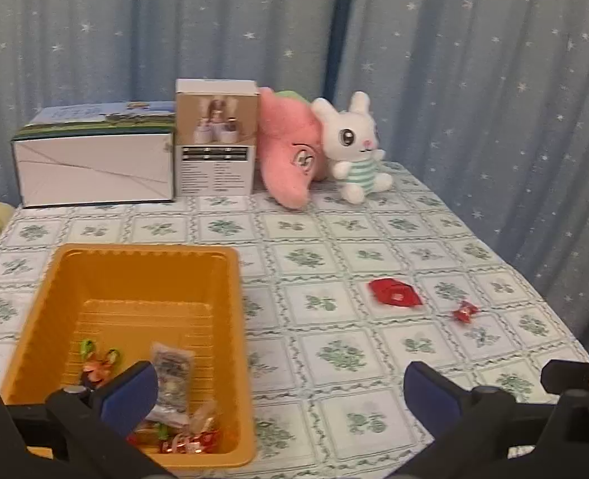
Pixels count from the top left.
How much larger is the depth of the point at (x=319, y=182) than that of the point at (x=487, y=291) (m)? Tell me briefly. The extra depth of the point at (x=319, y=182) over the point at (x=487, y=291) is 0.221 metres.
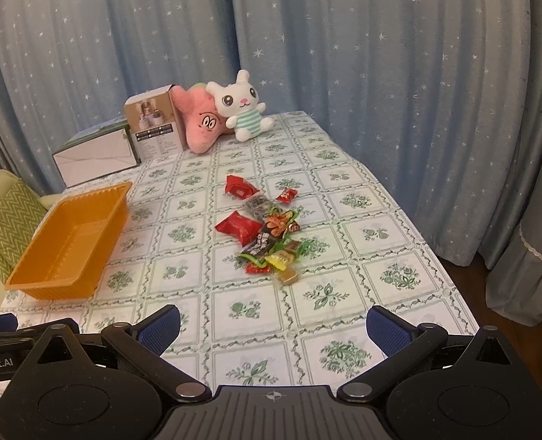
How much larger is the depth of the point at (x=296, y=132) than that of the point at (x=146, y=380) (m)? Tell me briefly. The extra depth of the point at (x=296, y=132) over the point at (x=146, y=380) is 0.695 metres.
